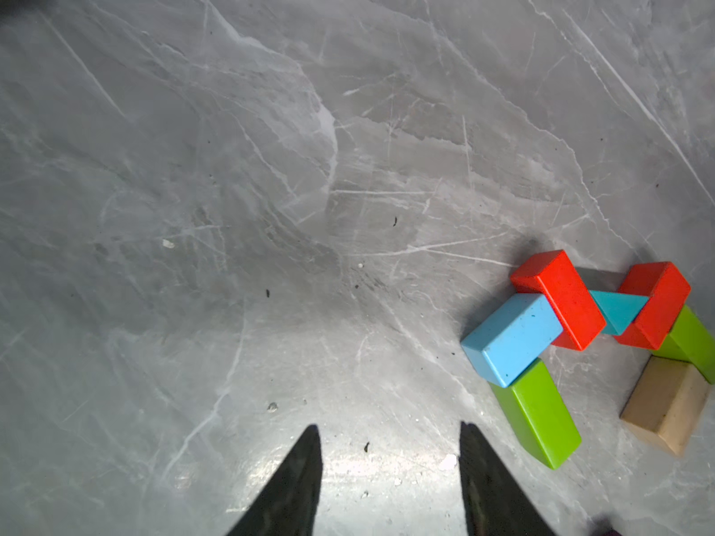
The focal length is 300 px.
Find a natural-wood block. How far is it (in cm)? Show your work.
Position in the image: (665, 404)
Endpoints: (647, 443), (686, 362)
Size in pixels = sqrt((686 - 647)^2 + (443 - 362)^2) = 90 px
Physical size ≈ 6.5 cm
Distance from the camera = focal length * physical size / size in pixels = 300 * 6.5 / 90 = 21.7 cm
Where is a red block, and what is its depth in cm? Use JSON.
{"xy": [546, 276], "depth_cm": 19.6}
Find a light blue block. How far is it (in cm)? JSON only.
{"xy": [522, 328], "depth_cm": 18.9}
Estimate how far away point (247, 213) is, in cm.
17.6
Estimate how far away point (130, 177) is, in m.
0.162
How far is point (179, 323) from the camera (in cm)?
16.3
